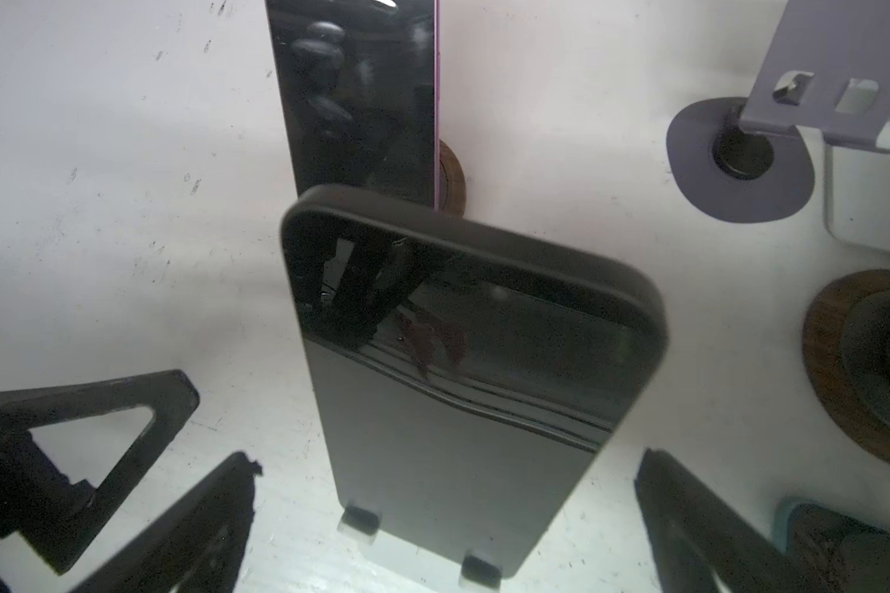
L/R offset from the jaws to the purple phone at (358, 70) (inches):
1.6 left
end effector advance needed to reach the purple phone at (358, 70) (inches):
4.7
delta to the black phone at (469, 386) (gripper frame) (inches):
0.1 right, 1.0 up, 0.0 forward
forward fingertip travel left to the white phone stand at (358, 528) (inches):
1.2
